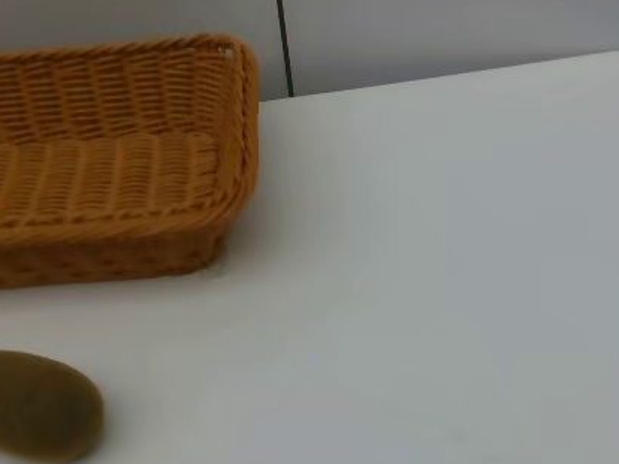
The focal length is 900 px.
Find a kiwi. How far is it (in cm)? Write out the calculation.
Location: (26, 404)
Edges: (12, 455), (38, 357)
Apparent size = √((38 - 12)² + (455 - 357)²) = 101 px
Physical size ≈ 4.9 cm
Depth = focal length × physical size / apparent size = 900 × 4.9 / 101 = 43.7 cm
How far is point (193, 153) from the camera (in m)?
0.627
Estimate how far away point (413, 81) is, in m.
0.683
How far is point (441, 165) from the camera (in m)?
0.610
